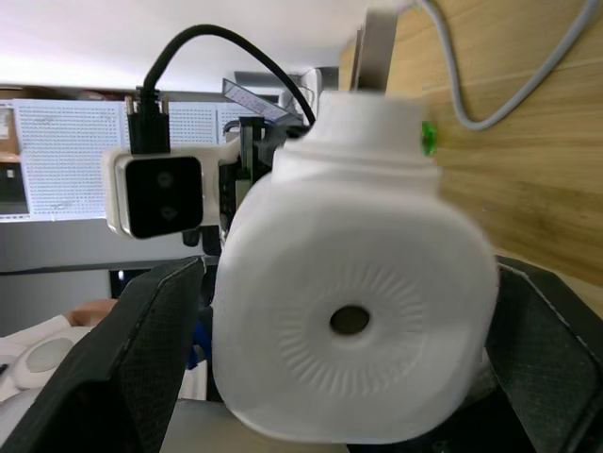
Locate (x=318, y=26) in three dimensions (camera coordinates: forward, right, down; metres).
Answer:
(0.602, 0.028, -0.330)

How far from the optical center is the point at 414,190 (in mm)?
77

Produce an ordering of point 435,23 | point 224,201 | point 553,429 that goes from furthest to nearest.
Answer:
point 435,23
point 224,201
point 553,429

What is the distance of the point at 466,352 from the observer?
8.0cm

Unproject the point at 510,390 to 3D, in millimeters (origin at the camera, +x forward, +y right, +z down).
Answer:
(80, 46, 36)

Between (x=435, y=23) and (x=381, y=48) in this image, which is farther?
(x=435, y=23)

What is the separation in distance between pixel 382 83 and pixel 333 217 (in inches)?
1.33

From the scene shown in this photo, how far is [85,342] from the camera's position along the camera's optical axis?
62 mm

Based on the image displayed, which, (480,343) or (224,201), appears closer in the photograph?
(480,343)

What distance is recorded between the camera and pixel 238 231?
0.249ft

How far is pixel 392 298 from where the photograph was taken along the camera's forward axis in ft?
0.256

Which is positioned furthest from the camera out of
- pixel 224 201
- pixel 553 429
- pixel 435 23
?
pixel 435 23

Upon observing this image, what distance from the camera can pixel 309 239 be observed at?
0.237 ft

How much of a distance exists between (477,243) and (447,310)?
15 mm

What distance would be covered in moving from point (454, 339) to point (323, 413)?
0.113ft

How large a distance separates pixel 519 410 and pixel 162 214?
0.175 meters

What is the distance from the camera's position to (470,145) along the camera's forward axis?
360mm

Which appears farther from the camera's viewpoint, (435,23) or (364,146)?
(435,23)

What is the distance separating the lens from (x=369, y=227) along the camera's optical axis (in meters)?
0.071

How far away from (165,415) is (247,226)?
44 millimetres

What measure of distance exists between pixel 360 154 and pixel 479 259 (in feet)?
0.107

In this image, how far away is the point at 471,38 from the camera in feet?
1.144

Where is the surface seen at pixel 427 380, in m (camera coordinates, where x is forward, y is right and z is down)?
(0.083, 0.028, 0.035)
